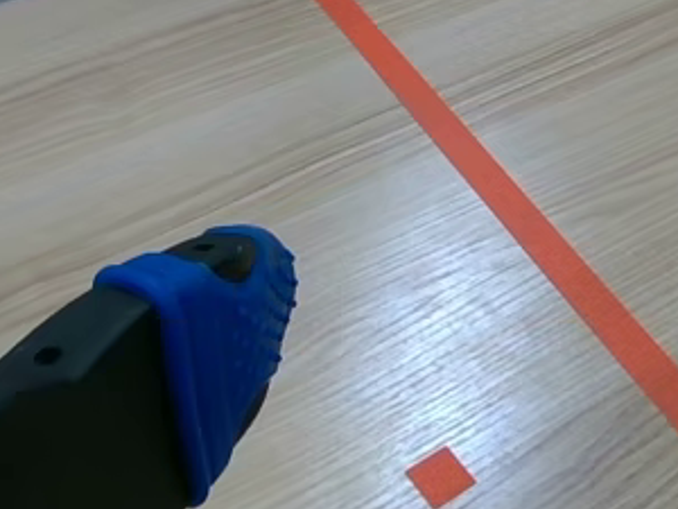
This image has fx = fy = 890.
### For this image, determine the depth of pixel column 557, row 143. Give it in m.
Pixel column 557, row 143 sits about 0.450 m away.

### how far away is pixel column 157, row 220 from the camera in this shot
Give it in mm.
That's 440 mm.

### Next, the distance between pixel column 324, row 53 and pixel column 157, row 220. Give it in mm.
They're about 142 mm apart.

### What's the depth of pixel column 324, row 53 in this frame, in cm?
That's 50.8 cm.

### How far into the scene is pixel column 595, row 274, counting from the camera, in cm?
39.8 cm.

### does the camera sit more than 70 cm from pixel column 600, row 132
Nope

